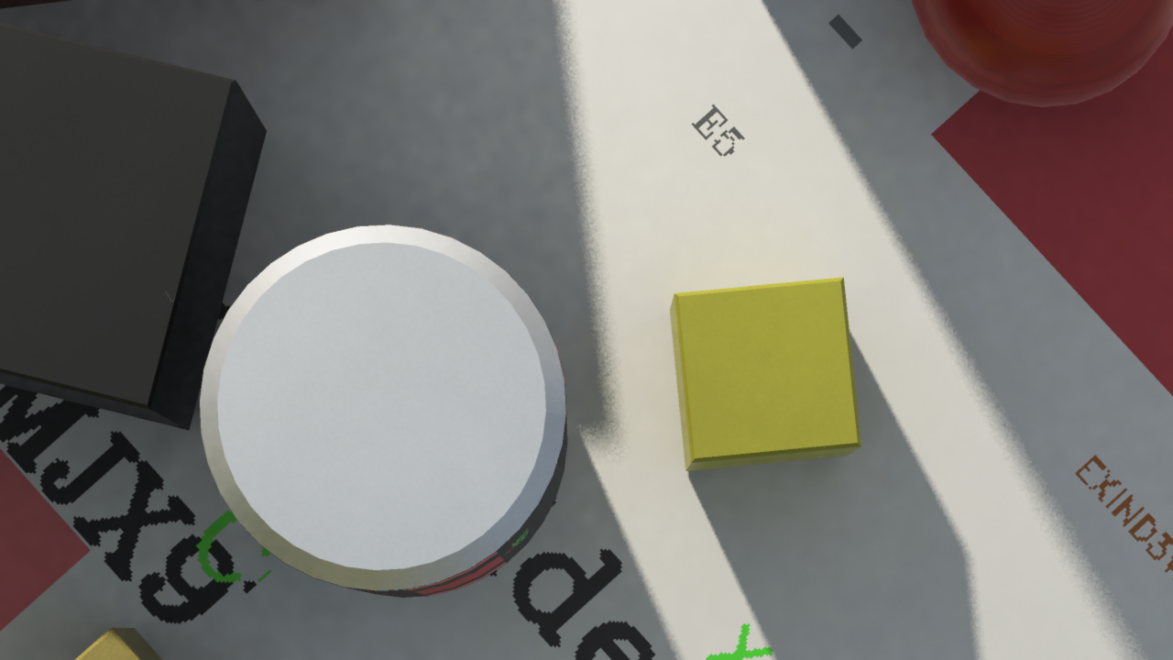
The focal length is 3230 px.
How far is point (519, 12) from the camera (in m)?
0.767
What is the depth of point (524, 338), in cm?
64.9
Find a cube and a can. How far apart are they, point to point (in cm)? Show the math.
Cube: pixel (764, 374), depth: about 72.0 cm
Can: pixel (386, 412), depth: about 64.7 cm
Difference across the image: about 8.0 cm
Depth difference = 72.0 - 64.7 = 7.3 cm
Total distance = sqrt(difference across the image^2 + depth difference^2) = sqrt(8.0^2 + 7.3^2) = 10.8 cm
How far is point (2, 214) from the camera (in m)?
0.690
